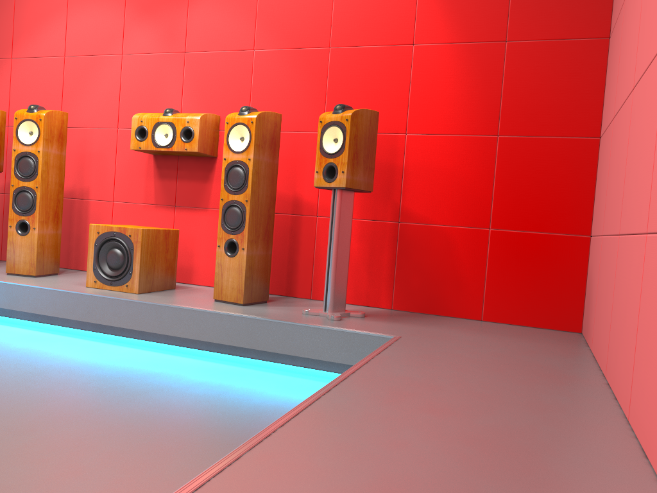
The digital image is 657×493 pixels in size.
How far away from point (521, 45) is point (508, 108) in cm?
33

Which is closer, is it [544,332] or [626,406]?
[626,406]

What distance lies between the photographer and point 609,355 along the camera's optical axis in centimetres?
194

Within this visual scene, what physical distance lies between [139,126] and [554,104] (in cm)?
242

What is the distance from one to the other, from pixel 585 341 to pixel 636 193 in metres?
1.22

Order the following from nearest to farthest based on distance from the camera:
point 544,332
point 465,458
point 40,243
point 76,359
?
1. point 465,458
2. point 76,359
3. point 544,332
4. point 40,243

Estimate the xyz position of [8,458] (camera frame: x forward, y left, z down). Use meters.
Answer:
(1.57, 0.88, 0.59)

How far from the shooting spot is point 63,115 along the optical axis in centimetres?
359

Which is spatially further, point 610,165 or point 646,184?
point 610,165

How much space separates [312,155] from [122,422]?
1.97m

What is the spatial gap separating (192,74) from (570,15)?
7.38 feet

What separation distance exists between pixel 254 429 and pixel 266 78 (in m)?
2.28

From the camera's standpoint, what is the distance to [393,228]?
325 cm

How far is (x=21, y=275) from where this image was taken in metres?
3.48

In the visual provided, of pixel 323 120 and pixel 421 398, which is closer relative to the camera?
pixel 421 398

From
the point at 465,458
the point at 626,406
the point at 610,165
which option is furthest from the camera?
the point at 610,165

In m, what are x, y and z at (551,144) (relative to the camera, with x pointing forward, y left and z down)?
(2.96, -1.16, -0.53)

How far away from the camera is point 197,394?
2.26 m

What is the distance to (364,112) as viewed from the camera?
2790 millimetres

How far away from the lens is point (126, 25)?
12.6 ft

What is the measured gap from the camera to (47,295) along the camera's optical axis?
309cm

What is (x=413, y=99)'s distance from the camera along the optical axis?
126 inches

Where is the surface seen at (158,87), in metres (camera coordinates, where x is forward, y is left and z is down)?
(3.77, 1.12, -1.05)
